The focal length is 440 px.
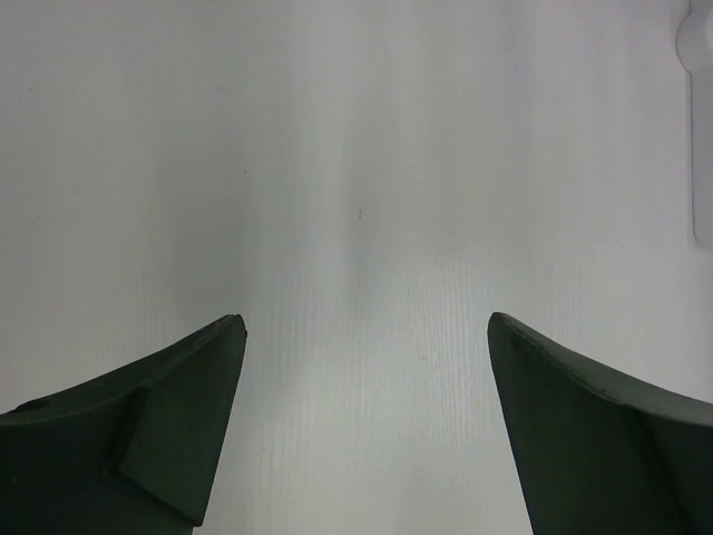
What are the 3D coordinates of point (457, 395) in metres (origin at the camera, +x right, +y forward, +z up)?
(0.072, 0.330, -0.096)

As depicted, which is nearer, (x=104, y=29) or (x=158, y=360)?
(x=158, y=360)

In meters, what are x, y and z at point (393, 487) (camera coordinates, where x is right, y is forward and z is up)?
(0.023, 0.320, -0.162)

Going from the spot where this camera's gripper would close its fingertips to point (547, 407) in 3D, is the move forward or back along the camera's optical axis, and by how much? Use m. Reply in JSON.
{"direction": "back", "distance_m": 0.049}

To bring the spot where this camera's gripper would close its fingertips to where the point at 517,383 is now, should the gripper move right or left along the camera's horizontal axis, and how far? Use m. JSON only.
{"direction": "right", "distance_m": 0.042}

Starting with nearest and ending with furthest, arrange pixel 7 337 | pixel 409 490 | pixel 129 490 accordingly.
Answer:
pixel 129 490
pixel 7 337
pixel 409 490

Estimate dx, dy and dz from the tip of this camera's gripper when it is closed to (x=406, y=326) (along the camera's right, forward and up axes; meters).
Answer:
(0.032, 0.174, -0.024)

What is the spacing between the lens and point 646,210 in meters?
0.36

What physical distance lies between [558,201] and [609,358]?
13.7 cm

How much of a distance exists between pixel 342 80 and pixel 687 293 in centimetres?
34.1

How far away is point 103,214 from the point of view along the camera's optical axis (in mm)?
283

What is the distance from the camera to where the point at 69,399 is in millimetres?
78

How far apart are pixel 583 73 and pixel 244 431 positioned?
0.38 metres

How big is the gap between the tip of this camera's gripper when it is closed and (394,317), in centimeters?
17.4

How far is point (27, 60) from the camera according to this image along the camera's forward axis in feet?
0.90

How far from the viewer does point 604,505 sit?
0.08m

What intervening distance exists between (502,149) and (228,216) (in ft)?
0.70

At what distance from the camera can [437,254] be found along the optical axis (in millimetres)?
328

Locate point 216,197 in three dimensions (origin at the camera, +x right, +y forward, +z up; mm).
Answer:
(-100, 297, 48)

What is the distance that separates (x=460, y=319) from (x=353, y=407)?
0.10 metres

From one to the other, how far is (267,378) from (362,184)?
153 millimetres

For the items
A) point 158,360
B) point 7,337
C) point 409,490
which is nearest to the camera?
point 158,360

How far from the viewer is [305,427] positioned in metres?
0.31

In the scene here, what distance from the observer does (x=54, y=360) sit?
278mm

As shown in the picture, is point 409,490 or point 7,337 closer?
point 7,337

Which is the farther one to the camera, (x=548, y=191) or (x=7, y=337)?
(x=548, y=191)

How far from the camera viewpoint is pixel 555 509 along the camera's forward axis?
9.6 centimetres
